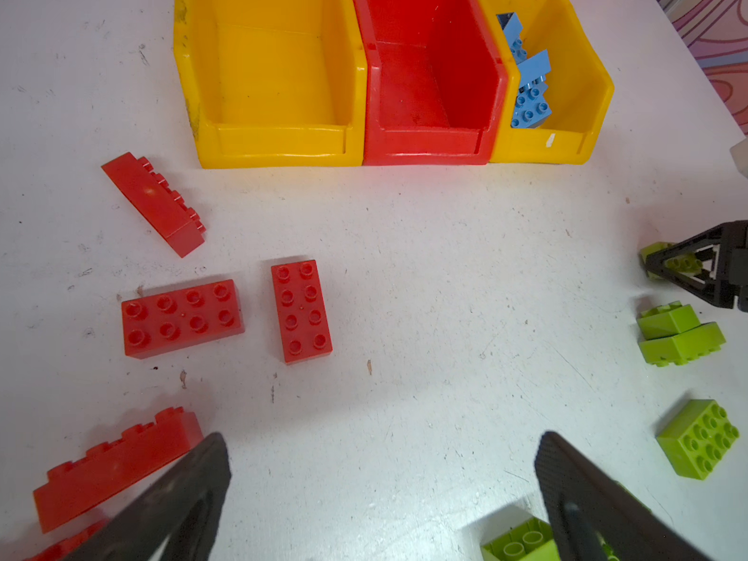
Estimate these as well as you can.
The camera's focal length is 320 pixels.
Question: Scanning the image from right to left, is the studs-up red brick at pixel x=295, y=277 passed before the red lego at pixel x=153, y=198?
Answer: yes

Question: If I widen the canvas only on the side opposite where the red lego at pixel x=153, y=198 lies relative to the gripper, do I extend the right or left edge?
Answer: right

